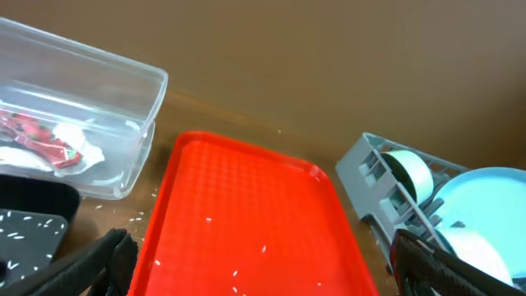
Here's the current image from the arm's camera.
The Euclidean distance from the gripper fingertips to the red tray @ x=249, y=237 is 28 cm.
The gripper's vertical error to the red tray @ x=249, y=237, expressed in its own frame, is 19 cm down.
